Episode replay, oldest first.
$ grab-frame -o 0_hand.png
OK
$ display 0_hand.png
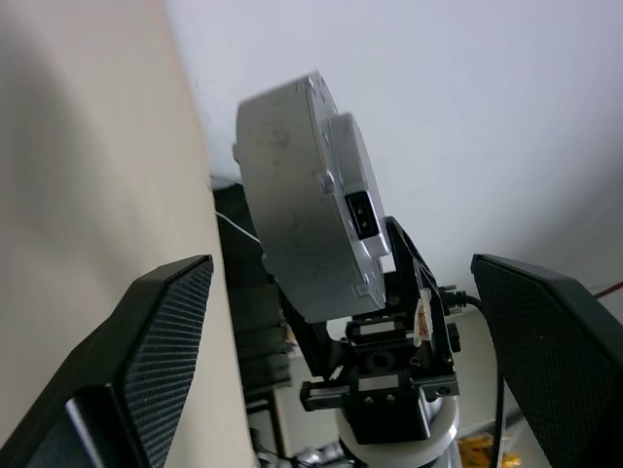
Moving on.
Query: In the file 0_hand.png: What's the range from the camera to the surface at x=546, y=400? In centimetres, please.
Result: 7.2 centimetres
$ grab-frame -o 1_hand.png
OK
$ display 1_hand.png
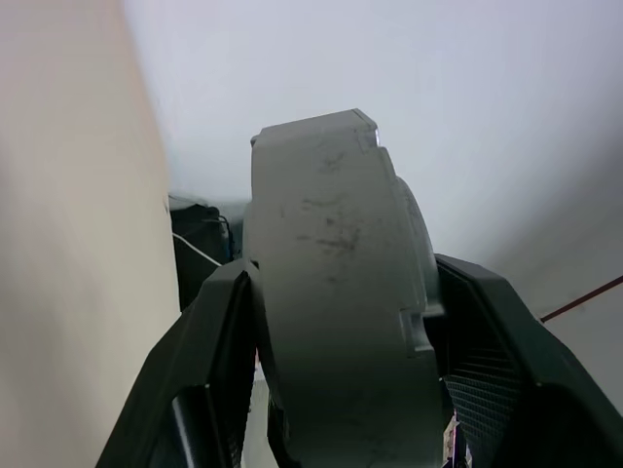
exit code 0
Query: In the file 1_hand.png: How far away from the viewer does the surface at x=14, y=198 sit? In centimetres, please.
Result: 18.9 centimetres
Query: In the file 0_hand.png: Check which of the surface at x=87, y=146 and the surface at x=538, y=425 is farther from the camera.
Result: the surface at x=87, y=146
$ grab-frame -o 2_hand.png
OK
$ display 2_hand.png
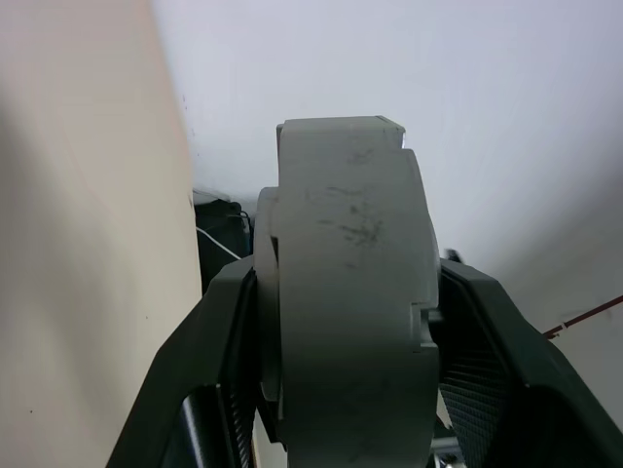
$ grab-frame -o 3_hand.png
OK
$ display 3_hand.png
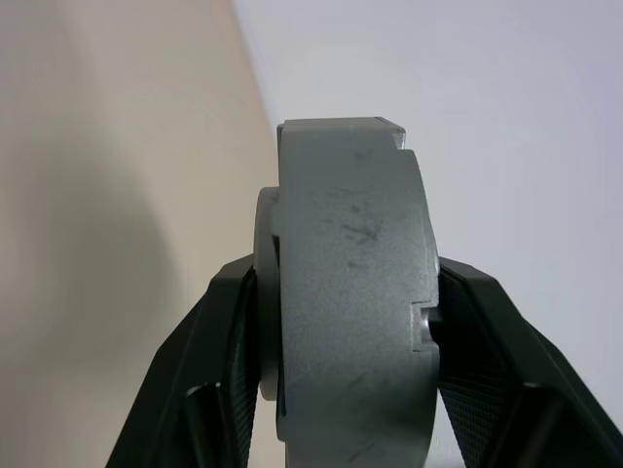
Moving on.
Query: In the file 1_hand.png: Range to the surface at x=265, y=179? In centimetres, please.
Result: 8.9 centimetres
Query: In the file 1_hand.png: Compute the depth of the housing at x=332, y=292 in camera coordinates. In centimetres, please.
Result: 7.1 centimetres
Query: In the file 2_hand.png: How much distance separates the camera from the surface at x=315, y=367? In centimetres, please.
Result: 6.8 centimetres
